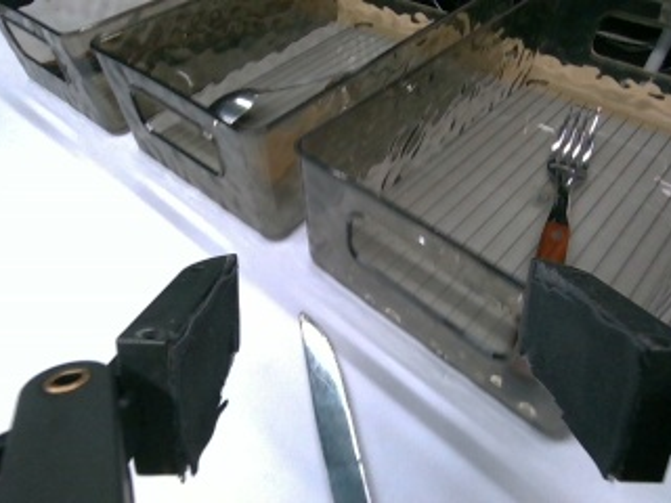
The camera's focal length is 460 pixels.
the fork at column 560, row 175 distance to camera = 11.2 inches
depth reading for the spot at pixel column 495, row 189 = 11.1 inches
distance the fork at column 560, row 175 to the spoon at column 233, row 103 = 9.1 inches
sensor-to-spoon at column 233, row 103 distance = 13.2 inches
